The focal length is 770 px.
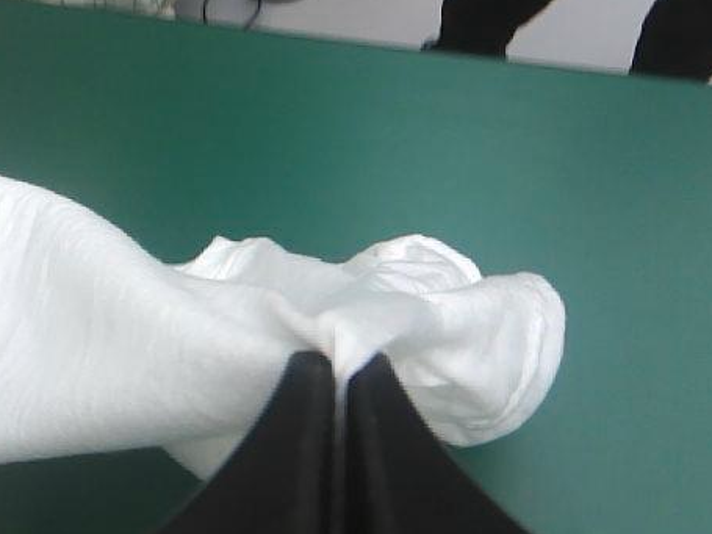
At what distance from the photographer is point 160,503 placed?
395 millimetres

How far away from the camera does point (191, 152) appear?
0.49 m

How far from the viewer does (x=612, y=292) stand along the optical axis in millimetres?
425

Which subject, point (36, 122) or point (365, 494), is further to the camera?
point (36, 122)

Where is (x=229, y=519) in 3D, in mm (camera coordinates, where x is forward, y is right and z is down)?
(76, -12, 24)

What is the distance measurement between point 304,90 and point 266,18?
3.843 feet

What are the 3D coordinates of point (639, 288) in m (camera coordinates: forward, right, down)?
(0.424, 0.151, 0.011)

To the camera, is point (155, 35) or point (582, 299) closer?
point (582, 299)

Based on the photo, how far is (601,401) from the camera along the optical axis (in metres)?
0.40

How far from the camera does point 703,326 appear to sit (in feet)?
1.35

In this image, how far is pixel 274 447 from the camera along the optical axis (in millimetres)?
90

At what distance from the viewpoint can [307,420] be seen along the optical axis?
0.316 ft

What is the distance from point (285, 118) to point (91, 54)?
0.507 ft

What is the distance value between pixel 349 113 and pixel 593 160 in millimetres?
153

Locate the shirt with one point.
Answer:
(3, 318)

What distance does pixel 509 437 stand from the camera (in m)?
0.40

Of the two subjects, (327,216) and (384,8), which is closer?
(327,216)

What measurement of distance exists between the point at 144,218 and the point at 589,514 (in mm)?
292
